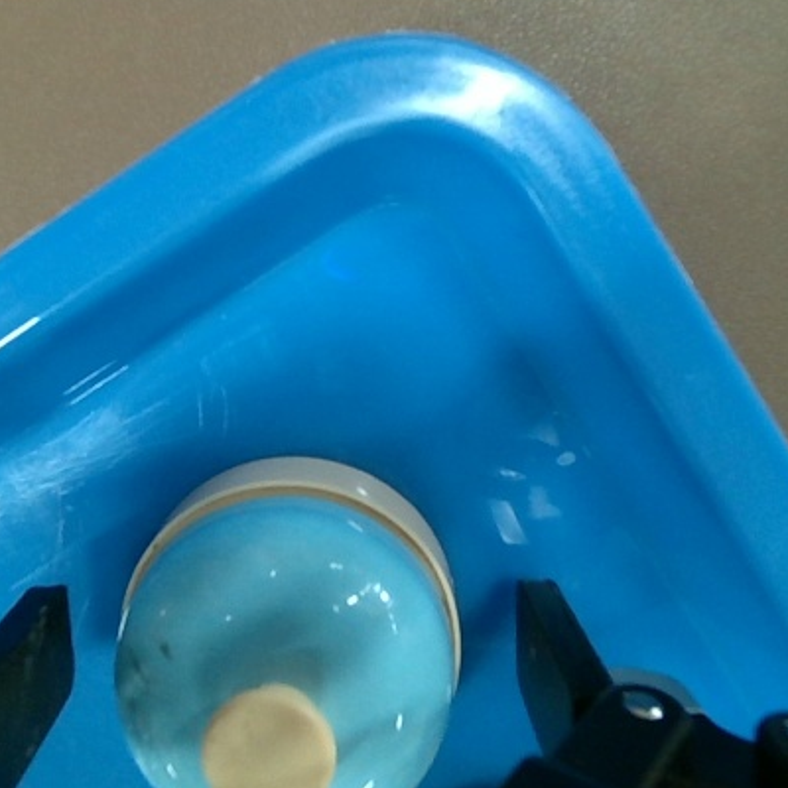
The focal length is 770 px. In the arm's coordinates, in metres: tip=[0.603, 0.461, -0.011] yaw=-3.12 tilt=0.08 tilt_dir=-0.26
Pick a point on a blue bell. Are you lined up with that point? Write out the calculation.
Blue bell: at (290, 631)
Going straight down, the gripper lands at: (293, 597)
Gap right in the image: about 0.006 m
Gap up in the image: about 0.015 m (measured in the arm's xy plane; from this camera angle, the point appears below the landing spot)
Image right, in the arm's axes = (cos(yaw), sin(yaw)) = (cos(-3.12), sin(-3.12)) = (-1.000, -0.022)
Image up, in the arm's axes = (-sin(yaw), cos(yaw)) = (0.022, -1.000)
Move = gap right * image right + gap up * image up = 0.006 * (-1.000, -0.022) + 0.015 * (0.022, -1.000) = (-0.006, -0.015) m
Goal = tip + move = (0.603, 0.461) + (-0.006, -0.015) = (0.597, 0.446) m
Distance to move = sqrt((-0.006)^2 + (-0.015)^2) = 0.016 m
Lined up (within 0.02 m)? 0.016 < 0.02, so yes
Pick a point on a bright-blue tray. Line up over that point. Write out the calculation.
Bright-blue tray: at (497, 111)
Going straight down, the gripper lands at: (293, 597)
Gap right in the image: about 0.038 m
Gap up in the image: about 0.095 m
Image right, in the arm's axes = (cos(yaw), sin(yaw)) = (cos(-3.12), sin(-3.12)) = (-1.000, -0.022)
Image up, in the arm's axes = (-sin(yaw), cos(yaw)) = (0.022, -1.000)
Move = gap right * image right + gap up * image up = 0.038 * (-1.000, -0.022) + 0.095 * (0.022, -1.000) = (-0.036, -0.096) m
Goal = tip + move = (0.603, 0.461) + (-0.036, -0.096) = (0.567, 0.365) m
Distance to move = sqrt((-0.036)^2 + (-0.096)^2) = 0.103 m
Lined up before moving (within 0.02 m)? 0.103 >= 0.02, so no
